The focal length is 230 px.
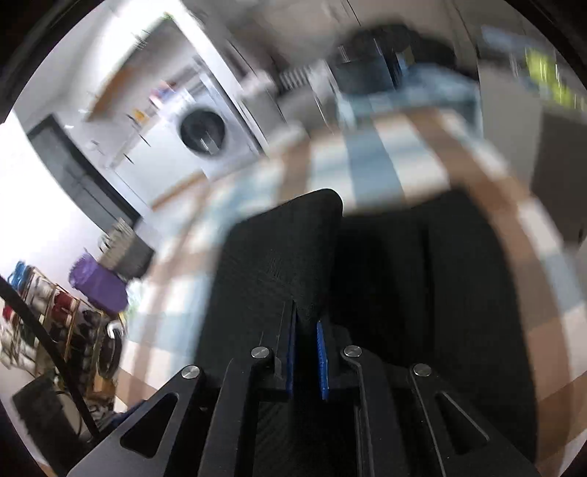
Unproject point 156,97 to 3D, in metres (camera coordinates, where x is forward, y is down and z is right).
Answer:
(1.323, -1.411, -1.323)

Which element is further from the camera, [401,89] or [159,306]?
[401,89]

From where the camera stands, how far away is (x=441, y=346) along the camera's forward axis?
5.37 inches

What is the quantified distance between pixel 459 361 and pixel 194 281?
0.372 meters

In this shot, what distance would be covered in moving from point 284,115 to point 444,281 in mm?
1554

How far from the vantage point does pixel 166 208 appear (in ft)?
6.625

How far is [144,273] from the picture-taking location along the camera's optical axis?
135.8 cm

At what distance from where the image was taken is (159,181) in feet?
6.918

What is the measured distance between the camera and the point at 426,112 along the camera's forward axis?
0.340 meters

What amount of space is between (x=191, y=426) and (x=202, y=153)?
7.140 feet

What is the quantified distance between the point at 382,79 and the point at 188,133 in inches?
65.67

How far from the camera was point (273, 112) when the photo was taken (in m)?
1.350

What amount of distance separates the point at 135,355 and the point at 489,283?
0.550 m

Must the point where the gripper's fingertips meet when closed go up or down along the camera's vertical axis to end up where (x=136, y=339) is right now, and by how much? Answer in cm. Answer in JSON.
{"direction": "down", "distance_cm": 14.1}

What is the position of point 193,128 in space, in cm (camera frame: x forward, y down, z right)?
(155.1, -107.8, -95.0)

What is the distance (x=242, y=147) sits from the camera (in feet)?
5.852

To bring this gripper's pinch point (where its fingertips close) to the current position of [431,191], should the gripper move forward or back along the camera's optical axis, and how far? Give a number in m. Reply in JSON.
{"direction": "forward", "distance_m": 0.110}

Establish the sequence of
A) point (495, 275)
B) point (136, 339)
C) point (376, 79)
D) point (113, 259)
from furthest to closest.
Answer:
1. point (113, 259)
2. point (376, 79)
3. point (136, 339)
4. point (495, 275)

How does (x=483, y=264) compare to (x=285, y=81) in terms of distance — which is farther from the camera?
(x=285, y=81)

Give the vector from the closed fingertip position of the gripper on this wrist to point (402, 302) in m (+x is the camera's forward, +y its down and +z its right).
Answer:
(0.043, 0.005, 0.082)

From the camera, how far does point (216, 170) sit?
195.5 cm

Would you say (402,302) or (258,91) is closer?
(402,302)

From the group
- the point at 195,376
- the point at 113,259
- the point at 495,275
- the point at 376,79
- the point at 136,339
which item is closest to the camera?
the point at 195,376

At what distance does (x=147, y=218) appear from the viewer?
2.216 metres

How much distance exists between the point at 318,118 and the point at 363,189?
4.294 ft

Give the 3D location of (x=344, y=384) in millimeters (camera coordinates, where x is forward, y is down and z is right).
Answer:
(65, 43, 13)

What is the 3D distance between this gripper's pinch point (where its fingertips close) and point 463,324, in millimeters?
123
